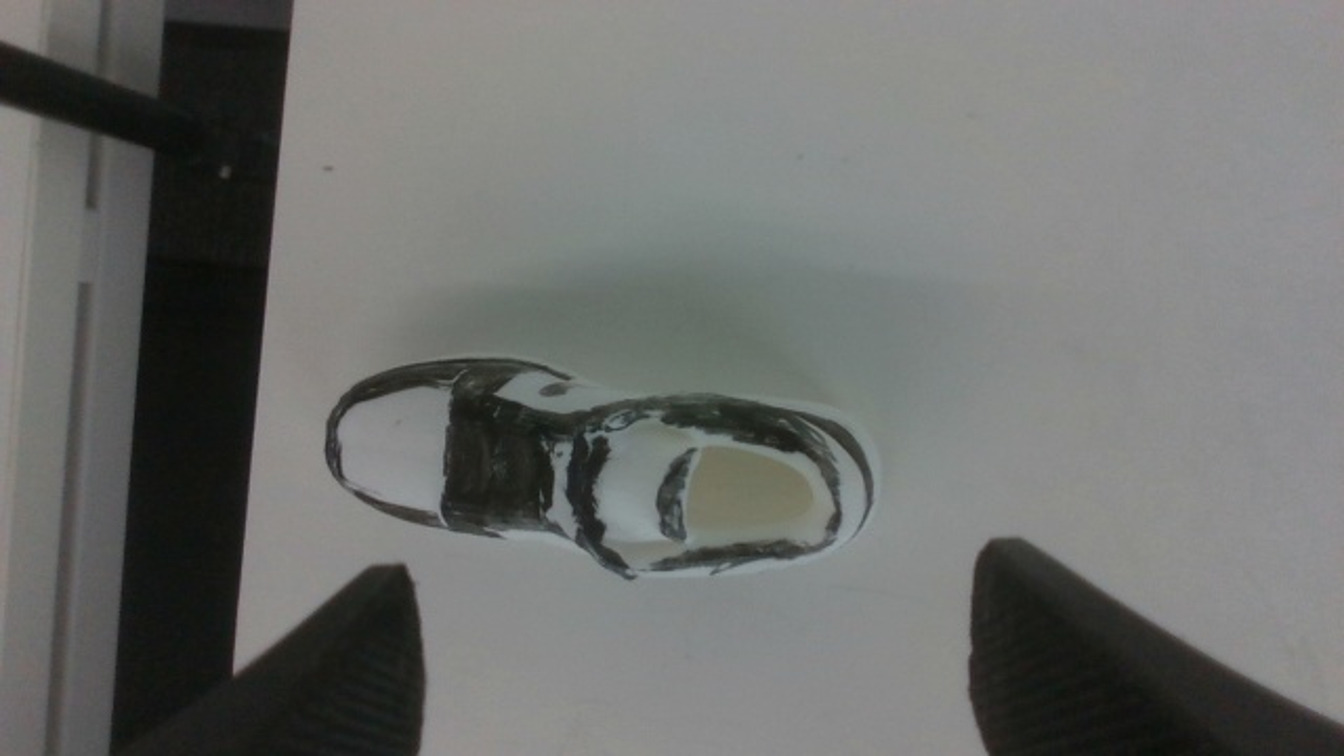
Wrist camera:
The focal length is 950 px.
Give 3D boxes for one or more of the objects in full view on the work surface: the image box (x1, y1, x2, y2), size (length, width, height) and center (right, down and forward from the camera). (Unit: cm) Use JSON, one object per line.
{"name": "black and white shoe", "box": [326, 357, 878, 578], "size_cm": [16.5, 5.0, 7.7], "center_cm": [-2.3, 2.3, 27.8]}

